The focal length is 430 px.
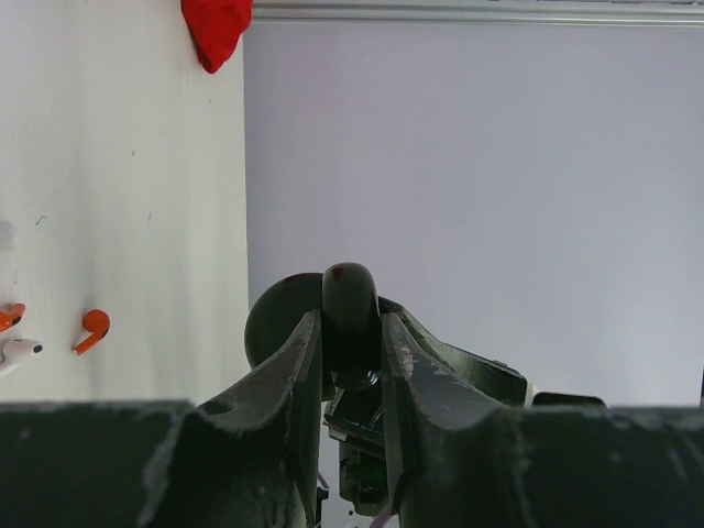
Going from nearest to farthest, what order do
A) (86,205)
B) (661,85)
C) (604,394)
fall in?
1. (86,205)
2. (661,85)
3. (604,394)

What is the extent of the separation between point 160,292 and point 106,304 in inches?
3.52

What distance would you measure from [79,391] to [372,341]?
0.239m

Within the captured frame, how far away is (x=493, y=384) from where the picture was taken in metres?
0.230

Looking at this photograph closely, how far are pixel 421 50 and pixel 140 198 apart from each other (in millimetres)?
606

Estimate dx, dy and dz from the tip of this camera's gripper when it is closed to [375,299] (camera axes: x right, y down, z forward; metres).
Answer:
(0.008, -0.006, 0.001)

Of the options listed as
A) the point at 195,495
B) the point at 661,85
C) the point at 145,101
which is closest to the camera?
the point at 195,495

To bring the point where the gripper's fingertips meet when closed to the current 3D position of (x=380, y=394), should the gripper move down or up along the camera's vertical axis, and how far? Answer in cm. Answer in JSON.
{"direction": "down", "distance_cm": 4.8}

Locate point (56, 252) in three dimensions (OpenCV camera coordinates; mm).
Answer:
(-183, -6, 257)

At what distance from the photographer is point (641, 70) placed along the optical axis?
0.778 m

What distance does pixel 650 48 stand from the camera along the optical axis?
773 millimetres

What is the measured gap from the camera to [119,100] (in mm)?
329

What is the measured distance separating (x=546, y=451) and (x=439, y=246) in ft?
2.605

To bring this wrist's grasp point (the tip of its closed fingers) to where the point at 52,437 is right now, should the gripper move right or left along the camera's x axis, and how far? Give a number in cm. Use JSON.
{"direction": "left", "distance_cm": 2.1}

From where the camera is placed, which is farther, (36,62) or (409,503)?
(36,62)

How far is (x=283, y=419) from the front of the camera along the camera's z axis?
0.217 feet

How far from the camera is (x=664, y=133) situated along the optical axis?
79.4cm

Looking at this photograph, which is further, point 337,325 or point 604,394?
point 604,394

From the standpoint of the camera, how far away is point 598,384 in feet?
2.806

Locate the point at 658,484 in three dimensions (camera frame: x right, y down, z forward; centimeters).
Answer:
(2.2, 1.6, 3.1)

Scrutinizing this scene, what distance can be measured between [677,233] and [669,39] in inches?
14.07

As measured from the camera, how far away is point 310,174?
0.795m

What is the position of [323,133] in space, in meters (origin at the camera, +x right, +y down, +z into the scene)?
(-0.064, -0.237, 0.787)

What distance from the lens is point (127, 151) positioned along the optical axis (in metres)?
0.340

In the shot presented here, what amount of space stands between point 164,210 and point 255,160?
0.401 metres

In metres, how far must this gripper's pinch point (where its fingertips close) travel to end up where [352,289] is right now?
0.011

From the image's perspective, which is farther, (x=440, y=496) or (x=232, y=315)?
(x=232, y=315)
